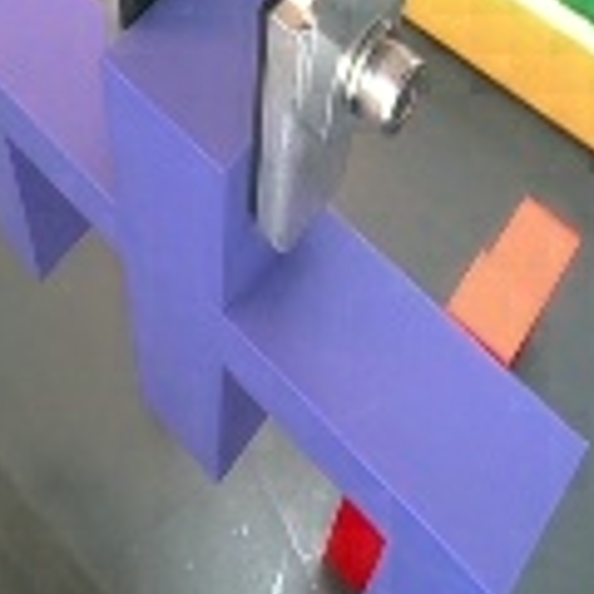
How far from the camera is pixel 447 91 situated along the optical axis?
0.528m

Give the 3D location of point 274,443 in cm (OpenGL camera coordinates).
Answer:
(-1.3, -5.9, -41.6)

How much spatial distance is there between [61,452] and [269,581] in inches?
4.74

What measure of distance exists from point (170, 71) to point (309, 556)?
291mm

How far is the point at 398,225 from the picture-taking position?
48.1cm

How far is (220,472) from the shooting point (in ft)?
0.690

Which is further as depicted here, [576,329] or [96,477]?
[576,329]

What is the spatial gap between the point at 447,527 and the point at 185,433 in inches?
3.47

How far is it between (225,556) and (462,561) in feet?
0.875

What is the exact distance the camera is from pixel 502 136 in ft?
1.697

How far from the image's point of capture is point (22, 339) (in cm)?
42.5

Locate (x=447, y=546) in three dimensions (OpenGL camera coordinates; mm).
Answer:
(26, -33, -139)

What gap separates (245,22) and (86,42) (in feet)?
0.192

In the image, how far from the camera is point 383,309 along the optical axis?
158mm

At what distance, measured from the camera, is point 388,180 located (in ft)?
1.621

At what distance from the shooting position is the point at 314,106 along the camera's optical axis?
0.381 ft

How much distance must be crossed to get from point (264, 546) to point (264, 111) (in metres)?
0.294

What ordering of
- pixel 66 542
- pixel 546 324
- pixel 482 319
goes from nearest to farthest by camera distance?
pixel 482 319
pixel 66 542
pixel 546 324

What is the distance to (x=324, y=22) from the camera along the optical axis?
0.109 m

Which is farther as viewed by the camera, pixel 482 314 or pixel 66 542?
pixel 66 542

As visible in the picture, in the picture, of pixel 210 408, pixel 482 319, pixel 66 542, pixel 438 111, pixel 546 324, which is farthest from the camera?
pixel 438 111

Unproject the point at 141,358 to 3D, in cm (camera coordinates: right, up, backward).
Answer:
(-4.1, -1.2, -20.1)

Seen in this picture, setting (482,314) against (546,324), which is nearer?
(482,314)
